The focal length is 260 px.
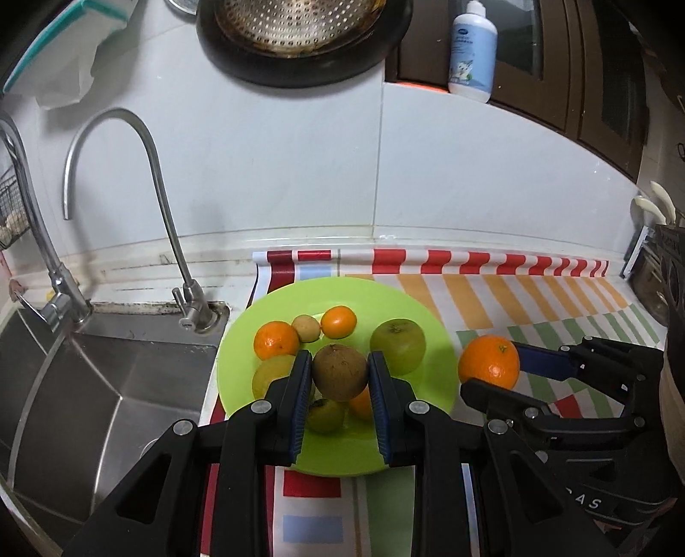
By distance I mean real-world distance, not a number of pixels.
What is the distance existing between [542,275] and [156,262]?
65.3cm

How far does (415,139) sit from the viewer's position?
0.878 ft

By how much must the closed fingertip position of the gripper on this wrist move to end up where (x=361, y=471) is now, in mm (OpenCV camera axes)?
(15, 90, 21)

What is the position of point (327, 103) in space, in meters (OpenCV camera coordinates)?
(-0.014, -0.208, 0.237)

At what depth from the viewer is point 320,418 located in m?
0.177

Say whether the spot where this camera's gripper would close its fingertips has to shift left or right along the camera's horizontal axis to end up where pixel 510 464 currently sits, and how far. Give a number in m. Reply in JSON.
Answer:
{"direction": "right", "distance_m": 0.046}

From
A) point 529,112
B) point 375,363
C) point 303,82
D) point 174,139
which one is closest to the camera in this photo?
point 375,363

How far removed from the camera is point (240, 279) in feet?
1.144

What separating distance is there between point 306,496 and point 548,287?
460 millimetres

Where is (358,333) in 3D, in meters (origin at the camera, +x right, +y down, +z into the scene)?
(0.019, 0.044, 0.270)

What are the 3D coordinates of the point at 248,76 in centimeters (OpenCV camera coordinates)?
(-9.7, -22.7, 19.8)

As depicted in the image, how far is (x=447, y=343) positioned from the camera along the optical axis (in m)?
0.242

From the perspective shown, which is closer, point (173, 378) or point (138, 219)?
point (173, 378)

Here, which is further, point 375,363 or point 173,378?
point 173,378

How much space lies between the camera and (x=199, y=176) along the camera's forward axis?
0.278 m

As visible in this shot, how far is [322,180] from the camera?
11.74 inches

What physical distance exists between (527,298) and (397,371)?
0.882ft

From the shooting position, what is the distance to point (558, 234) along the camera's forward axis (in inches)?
13.89

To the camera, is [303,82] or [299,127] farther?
[299,127]

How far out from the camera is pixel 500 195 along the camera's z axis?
31.2 centimetres

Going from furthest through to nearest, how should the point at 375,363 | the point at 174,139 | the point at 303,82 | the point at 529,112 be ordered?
the point at 529,112, the point at 174,139, the point at 303,82, the point at 375,363

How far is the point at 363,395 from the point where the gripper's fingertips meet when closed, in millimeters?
70

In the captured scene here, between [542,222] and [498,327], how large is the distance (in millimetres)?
224

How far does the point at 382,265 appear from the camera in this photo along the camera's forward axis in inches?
14.04

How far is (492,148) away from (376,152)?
0.530 ft

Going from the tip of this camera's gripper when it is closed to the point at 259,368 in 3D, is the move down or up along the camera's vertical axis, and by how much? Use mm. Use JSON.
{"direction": "down", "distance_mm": 23}

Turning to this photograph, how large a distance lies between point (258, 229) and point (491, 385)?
1.042 ft
